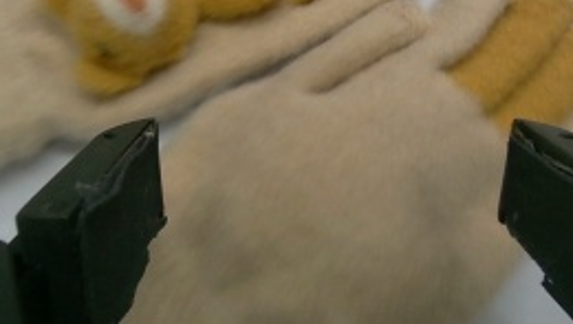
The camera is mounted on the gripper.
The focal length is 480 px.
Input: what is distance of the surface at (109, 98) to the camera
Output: About 13.7 cm
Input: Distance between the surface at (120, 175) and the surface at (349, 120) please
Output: About 6.1 cm
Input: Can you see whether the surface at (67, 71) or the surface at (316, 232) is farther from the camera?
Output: The surface at (67, 71)
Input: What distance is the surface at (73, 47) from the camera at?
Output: About 14.2 cm
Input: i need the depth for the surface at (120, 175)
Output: About 7.6 cm
